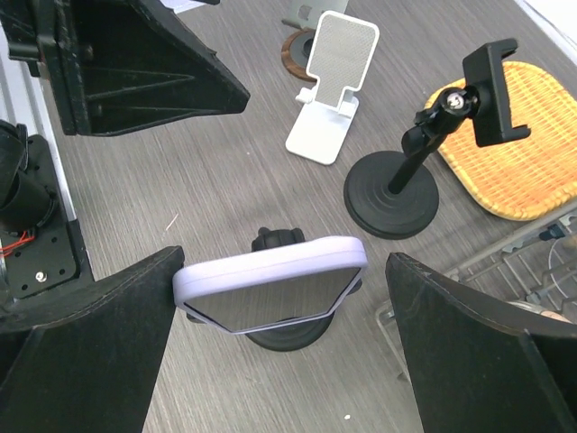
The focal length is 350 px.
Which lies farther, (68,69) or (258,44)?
(258,44)

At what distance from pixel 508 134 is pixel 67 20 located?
26.8cm

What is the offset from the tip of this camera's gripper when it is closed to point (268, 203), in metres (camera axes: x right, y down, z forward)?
(-0.023, -0.033, 0.271)

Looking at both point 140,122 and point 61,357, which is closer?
point 61,357

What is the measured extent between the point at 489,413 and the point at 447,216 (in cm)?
37.4

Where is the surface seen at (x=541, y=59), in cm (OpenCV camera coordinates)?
(36.2, -22.5, 50.3)

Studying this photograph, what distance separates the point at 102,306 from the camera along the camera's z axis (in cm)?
8.7

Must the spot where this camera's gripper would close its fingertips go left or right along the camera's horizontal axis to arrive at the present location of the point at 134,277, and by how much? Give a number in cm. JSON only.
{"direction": "left", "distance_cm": 4.4}

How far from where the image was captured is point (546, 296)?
0.348m

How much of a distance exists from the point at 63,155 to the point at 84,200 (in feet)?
0.240

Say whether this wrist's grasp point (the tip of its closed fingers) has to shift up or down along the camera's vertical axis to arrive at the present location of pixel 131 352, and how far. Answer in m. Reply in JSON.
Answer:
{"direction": "down", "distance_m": 0.022}

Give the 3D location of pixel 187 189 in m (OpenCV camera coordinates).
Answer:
(-0.124, -0.032, 0.425)

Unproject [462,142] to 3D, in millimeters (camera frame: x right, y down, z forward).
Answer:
(217, -93, 439)

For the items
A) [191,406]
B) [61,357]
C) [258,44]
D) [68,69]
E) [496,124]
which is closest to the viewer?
[61,357]

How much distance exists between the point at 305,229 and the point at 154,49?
0.955 feet

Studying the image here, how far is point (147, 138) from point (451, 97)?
1.170 feet

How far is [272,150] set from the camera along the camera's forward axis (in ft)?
1.461

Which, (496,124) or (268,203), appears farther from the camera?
(268,203)

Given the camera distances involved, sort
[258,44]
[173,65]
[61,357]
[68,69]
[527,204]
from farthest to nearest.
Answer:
[258,44]
[527,204]
[173,65]
[68,69]
[61,357]

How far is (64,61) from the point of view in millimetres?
119

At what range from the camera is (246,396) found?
347mm

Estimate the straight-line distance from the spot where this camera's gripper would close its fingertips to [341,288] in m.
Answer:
0.031

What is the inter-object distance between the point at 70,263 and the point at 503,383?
0.423 m

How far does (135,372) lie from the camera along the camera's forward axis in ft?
0.347

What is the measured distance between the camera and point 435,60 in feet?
1.637

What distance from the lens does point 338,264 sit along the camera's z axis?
4.96 inches

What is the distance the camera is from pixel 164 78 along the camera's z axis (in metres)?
0.152
